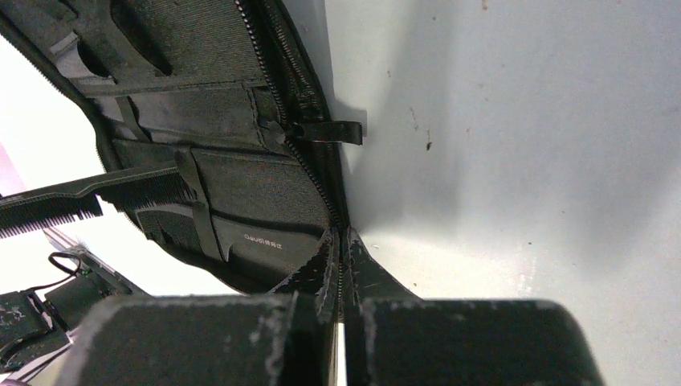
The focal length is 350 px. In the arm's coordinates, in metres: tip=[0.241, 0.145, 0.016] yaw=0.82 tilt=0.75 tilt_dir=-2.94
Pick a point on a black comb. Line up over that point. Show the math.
Black comb: pixel (138, 188)
Going straight down, the gripper lands at: (349, 228)
Error right in the picture: about -0.121 m
Error up in the picture: about -0.002 m
Picture right, in the arm's axes = (cos(yaw), sin(yaw)) = (cos(0.82), sin(0.82)) = (0.682, 0.731)
Picture up, in the arm's axes = (-sin(yaw), cos(yaw)) = (-0.731, 0.682)
Move = error right * picture right + error up * picture up = -0.121 * (0.682, 0.731) + (-0.002) * (-0.731, 0.682) = (-0.081, -0.090) m
Target = tip + move = (0.241, 0.145) + (-0.081, -0.090) = (0.160, 0.055) m
Length of the move = sqrt((-0.081)^2 + (-0.090)^2) = 0.121 m
Already lined up (within 0.02 m)? 0.121 >= 0.02, so no
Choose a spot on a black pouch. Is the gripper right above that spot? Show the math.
Black pouch: pixel (188, 78)
Going straight down, the gripper lands at: (349, 228)
Error right in the picture: about -0.077 m
Error up in the picture: about 0.059 m
Picture right, in the arm's axes = (cos(yaw), sin(yaw)) = (cos(0.82), sin(0.82)) = (0.682, 0.731)
Picture up, in the arm's axes = (-sin(yaw), cos(yaw)) = (-0.731, 0.682)
Move = error right * picture right + error up * picture up = -0.077 * (0.682, 0.731) + 0.059 * (-0.731, 0.682) = (-0.096, -0.016) m
Target = tip + move = (0.241, 0.145) + (-0.096, -0.016) = (0.145, 0.129) m
Length of the move = sqrt((-0.096)^2 + (-0.016)^2) = 0.097 m
Lined up (within 0.02 m)? 0.097 >= 0.02, so no
